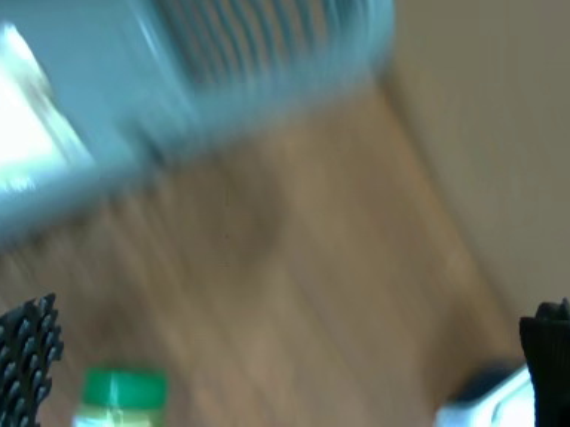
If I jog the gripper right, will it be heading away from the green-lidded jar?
Yes
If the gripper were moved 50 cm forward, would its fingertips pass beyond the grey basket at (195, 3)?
Yes
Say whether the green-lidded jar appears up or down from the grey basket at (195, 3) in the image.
down
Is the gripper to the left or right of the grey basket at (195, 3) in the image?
right
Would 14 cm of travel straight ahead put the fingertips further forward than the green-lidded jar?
No
